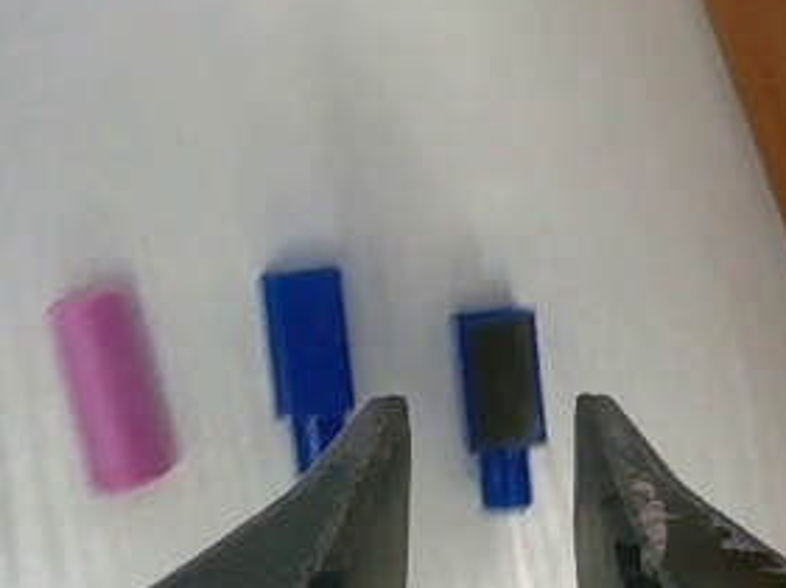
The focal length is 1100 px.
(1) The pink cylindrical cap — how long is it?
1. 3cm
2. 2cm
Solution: 1.
